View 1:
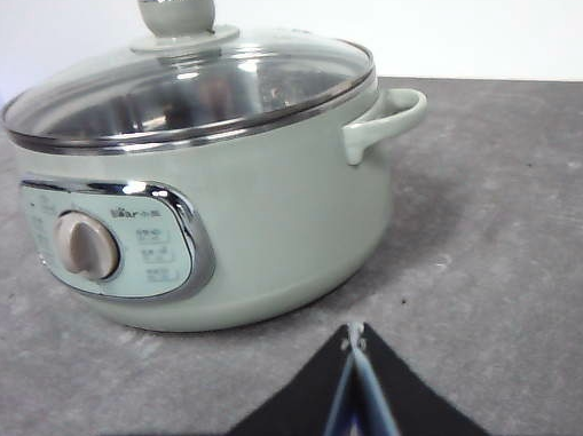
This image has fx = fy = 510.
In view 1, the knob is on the left.
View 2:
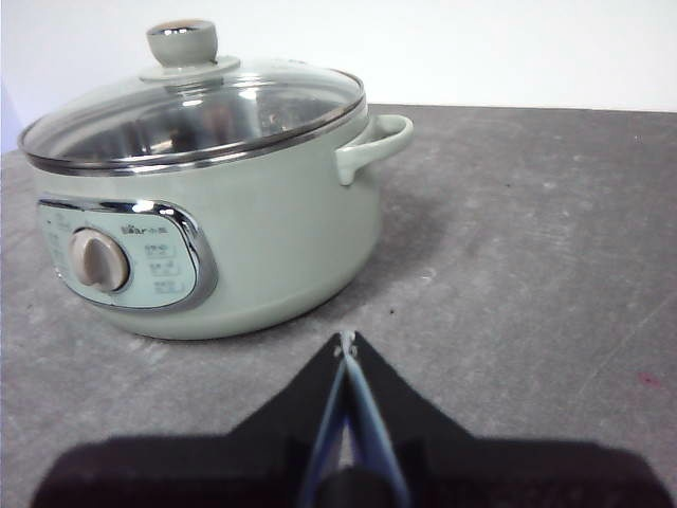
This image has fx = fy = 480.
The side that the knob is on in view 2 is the left.
